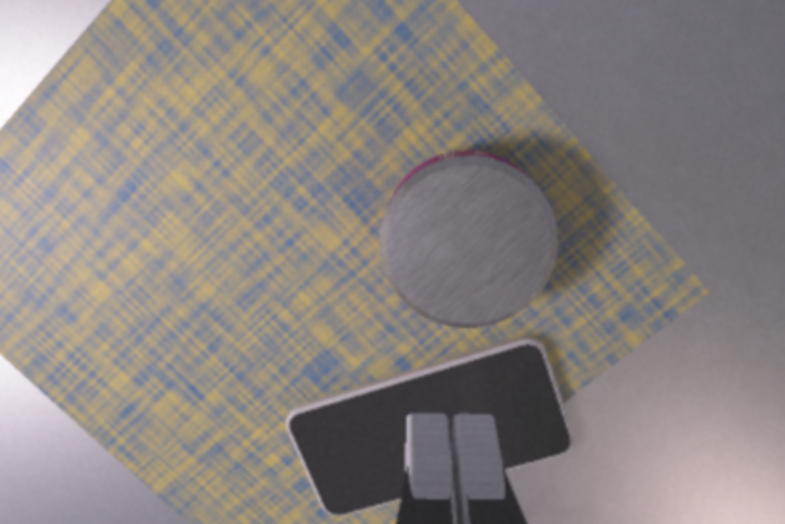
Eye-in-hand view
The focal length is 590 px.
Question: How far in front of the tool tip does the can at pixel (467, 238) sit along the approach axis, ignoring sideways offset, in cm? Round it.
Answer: 16 cm forward.

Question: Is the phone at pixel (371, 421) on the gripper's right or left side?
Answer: The answer is left.

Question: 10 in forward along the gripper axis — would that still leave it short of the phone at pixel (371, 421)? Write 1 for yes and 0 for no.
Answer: 0

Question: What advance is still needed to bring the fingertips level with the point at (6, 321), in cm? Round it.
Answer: Still 20 cm.

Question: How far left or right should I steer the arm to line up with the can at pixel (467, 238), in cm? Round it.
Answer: My estimate is 2 cm to the right.

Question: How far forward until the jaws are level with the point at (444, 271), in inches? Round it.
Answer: About 6 in along the axis.

